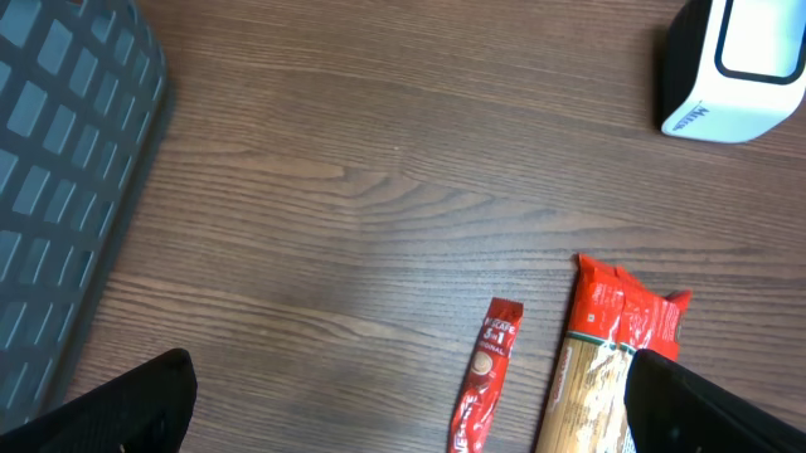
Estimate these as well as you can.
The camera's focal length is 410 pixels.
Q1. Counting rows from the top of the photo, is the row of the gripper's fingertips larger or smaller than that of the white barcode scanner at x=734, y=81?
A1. Larger

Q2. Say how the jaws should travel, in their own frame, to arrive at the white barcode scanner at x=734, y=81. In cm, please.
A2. Right by 26.1 centimeters, then up by 3.6 centimeters, then forward by 27.0 centimeters

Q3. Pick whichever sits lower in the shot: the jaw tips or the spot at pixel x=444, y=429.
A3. The spot at pixel x=444, y=429

